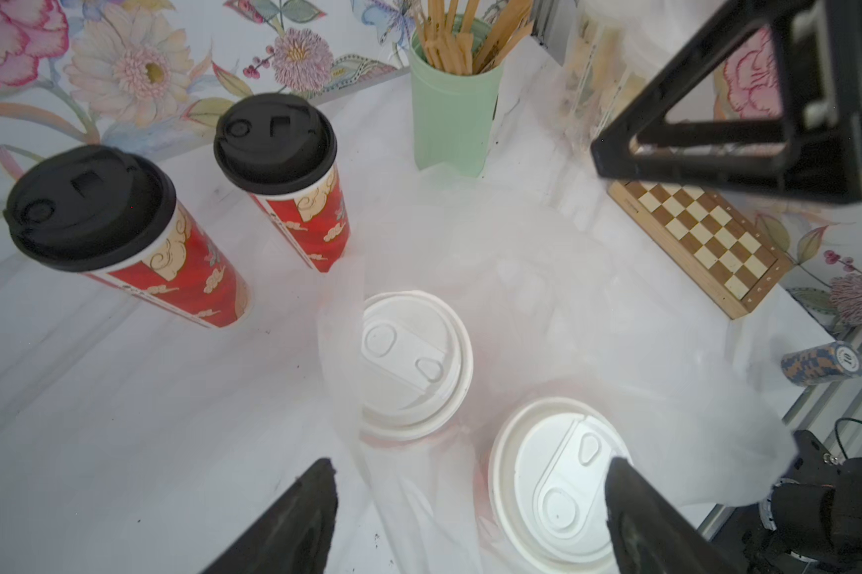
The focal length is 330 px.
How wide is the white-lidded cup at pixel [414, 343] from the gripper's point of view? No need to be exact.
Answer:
around 6 centimeters
